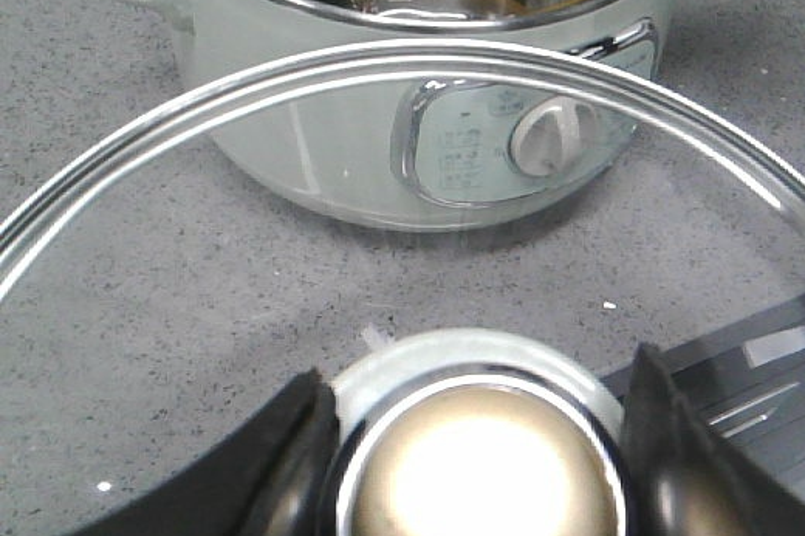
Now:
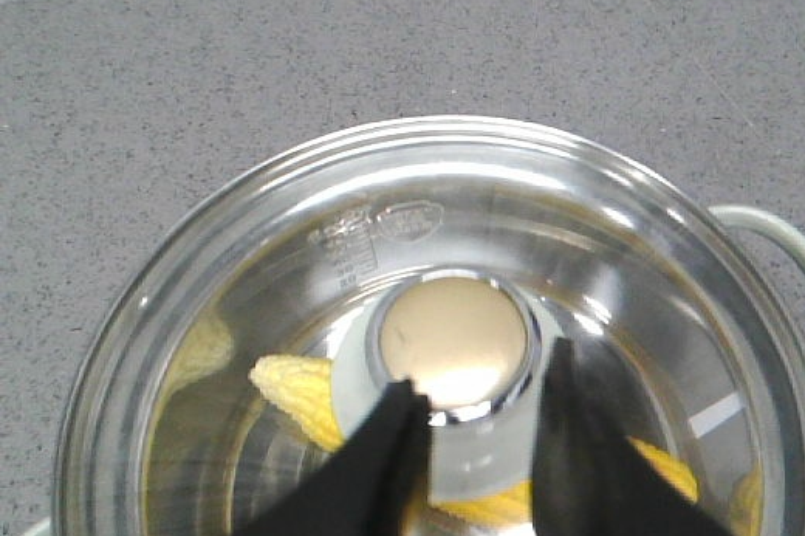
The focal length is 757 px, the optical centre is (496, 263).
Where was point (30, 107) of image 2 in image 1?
out of view
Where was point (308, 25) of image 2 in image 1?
out of view
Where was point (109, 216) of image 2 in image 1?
out of view
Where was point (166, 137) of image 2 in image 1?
out of view
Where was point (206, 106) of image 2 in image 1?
out of view
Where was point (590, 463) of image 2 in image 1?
on the gripper
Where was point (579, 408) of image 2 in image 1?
on the gripper
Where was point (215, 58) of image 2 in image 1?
out of view
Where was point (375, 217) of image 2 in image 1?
out of view
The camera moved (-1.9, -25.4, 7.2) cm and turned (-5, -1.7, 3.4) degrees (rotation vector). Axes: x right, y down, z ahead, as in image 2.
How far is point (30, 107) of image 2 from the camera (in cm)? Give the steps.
Same point in image 1: out of view, so can't triangulate
Estimated depth ≈ 48.6 cm
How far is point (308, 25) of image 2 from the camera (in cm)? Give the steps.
Same point in image 1: out of view, so can't triangulate
Estimated depth ≈ 54.0 cm
